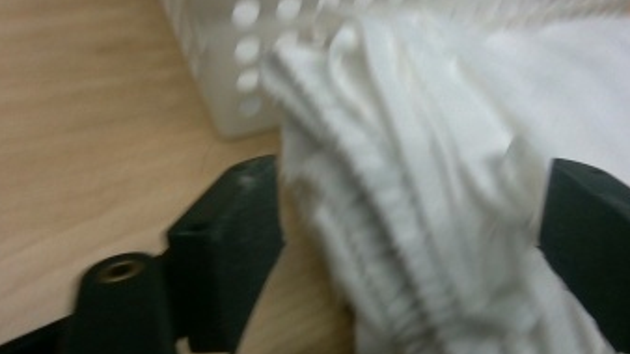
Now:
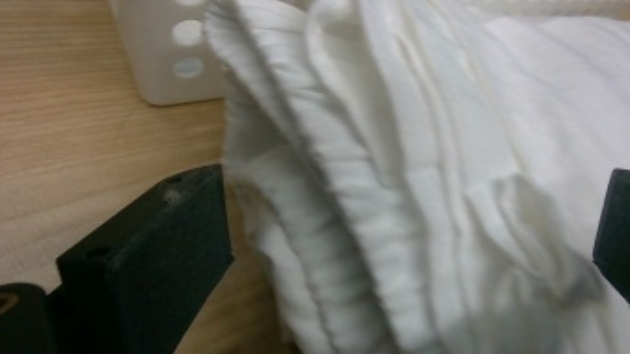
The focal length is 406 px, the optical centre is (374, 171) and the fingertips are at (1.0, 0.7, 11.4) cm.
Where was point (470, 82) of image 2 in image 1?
[457, 86]
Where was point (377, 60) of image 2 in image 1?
[376, 78]
